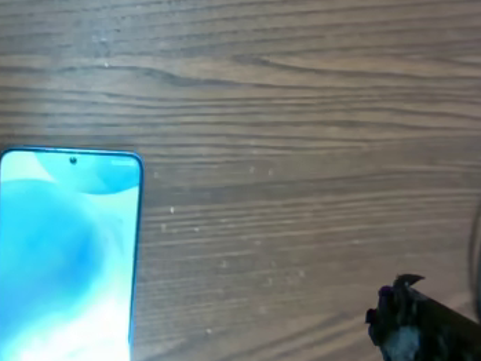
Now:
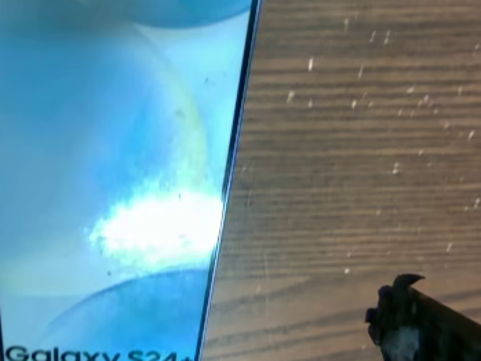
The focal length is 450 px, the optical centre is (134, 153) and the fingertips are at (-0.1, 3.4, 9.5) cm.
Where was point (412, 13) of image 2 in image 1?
[217, 183]
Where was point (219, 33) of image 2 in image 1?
[124, 196]
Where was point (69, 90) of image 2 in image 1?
[47, 229]
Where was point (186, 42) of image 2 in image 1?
[107, 201]
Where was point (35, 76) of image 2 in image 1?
[28, 222]
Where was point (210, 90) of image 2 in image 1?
[121, 225]
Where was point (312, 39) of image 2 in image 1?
[170, 197]
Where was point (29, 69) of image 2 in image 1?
[26, 218]
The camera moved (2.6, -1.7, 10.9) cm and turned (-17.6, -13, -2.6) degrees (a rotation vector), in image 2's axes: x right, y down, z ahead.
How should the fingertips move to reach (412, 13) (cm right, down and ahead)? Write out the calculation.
Same point in image 1: (217, 183)
Lens distortion: small
With the camera's turn undone = (217, 183) rotated by (17.6, 13, 2.6) degrees = (336, 46)
Disparity in x = 336 - 412 = -76 px
Pixels from centre = 336 - 134 = 202 px
Depth = (focal length · move right - pixels from centre · move ahead) / disparity = (450 · 2.6 - 202 · 10.9) / (-76) = (1170 - 2201.8) / (-76) = -1031.8 / (-76) = 13.6 cm
Right of the camera = (x - centre x) · depth / focal length = (412 - 134) · 13.6 / 450 = 8.4 cm
Down from the camera = (y - centre y) · depth / focal length = (13 - 153) · 13.6 / 450 = -4.2 cm
Offset = (right, down, depth) - fingertips = (8.4, -4.2, 13.6) - (-0.1, 3.4, 9.5) = (8.5, -7.6, 4.1) cm
Would closing now pinch that exact spot? no
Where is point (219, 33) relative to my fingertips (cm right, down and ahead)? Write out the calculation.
Same point in image 1: (124, 196)
Lens distortion: small
With the camera's turn undone = (124, 196) rotated by (17.6, 13, 2.6) degrees = (230, 57)
Disparity in y = 57 - 33 = 24 px
Pixels from centre = 57 - 153 = -96 px
Depth = (focal length · move down - pixels from centre · move ahead) / disparity = (450 · (-1.7) - (-96) · 10.9) / 24 = (-765 - (-1046.4)) / 24 = 281.4 / 24 = 11.7 cm
Right of the camera = (x - centre x) · depth / focal length = (219 - 134) · 11.7 / 450 = 2.2 cm
Down from the camera = (y - centre y) · depth / focal length = (33 - 153) · 11.7 / 450 = -3.1 cm
Offset = (right, down, depth) - fingertips = (2.2, -3.1, 11.7) - (-0.1, 3.4, 9.5) = (2.3, -6.5, 2.2) cm
Would closing now pinch that exact spot? no
